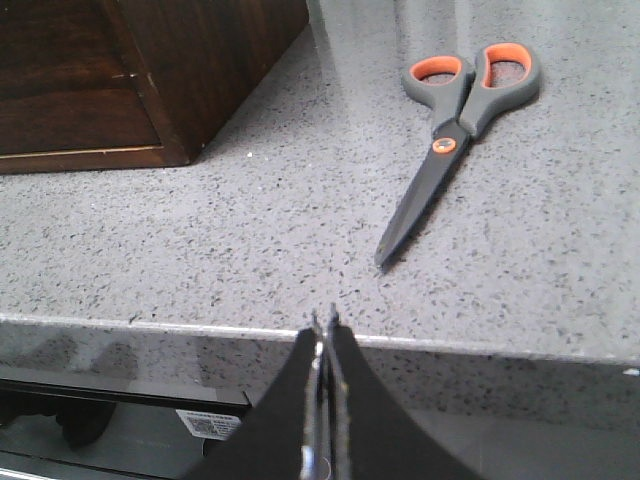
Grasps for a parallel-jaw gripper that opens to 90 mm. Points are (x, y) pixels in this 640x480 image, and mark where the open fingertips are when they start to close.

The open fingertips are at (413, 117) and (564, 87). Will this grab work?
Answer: Yes

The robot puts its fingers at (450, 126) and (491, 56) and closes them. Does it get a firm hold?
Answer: No

